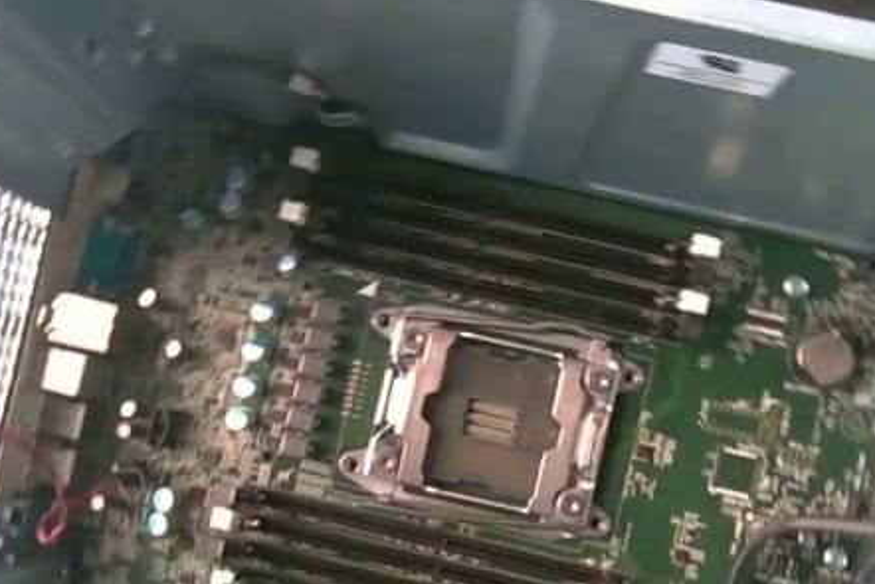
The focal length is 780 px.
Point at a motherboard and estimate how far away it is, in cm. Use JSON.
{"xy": [436, 410], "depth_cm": 29.3}
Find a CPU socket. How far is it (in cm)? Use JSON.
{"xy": [497, 408], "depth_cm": 29.4}
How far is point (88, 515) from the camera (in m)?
0.302
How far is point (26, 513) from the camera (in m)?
0.282
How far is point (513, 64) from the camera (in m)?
0.208
